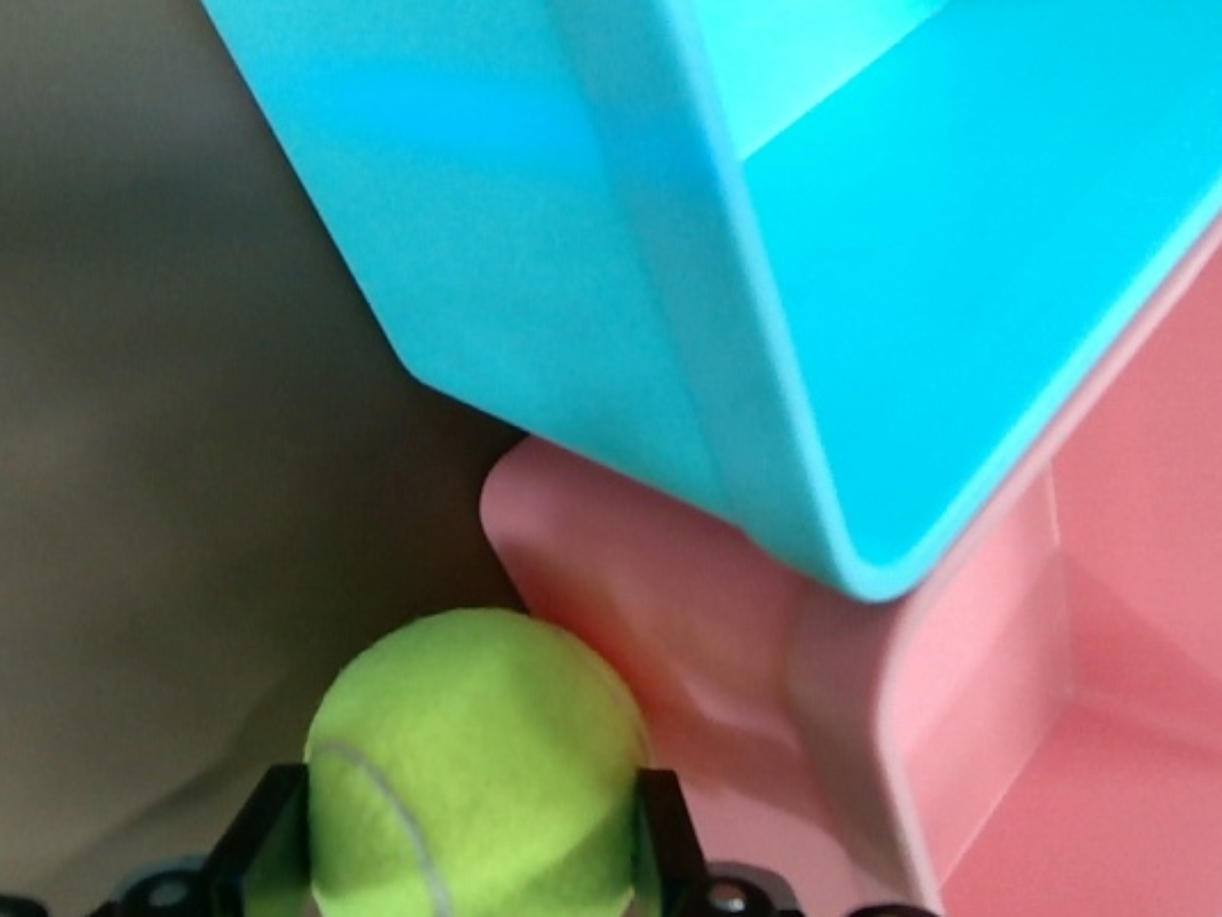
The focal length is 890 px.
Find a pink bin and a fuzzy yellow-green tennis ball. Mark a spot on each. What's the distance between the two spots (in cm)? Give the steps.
Pink bin: at (1016, 748), depth ≈ 39.8 cm
Fuzzy yellow-green tennis ball: at (475, 748), depth ≈ 13.8 cm
Offset in the image plane ≈ 23.9 cm
Depth offset = 39.8 − 13.8 = 26.0 cm
Total distance = √(offset in the image plane² + depth offset²) = √(23.9² + 26.0²) = 35.3 cm
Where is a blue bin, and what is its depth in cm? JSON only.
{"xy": [959, 118], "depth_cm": 19.9}
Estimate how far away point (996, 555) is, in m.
0.343
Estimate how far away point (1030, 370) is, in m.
0.126
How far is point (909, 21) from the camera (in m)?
0.243
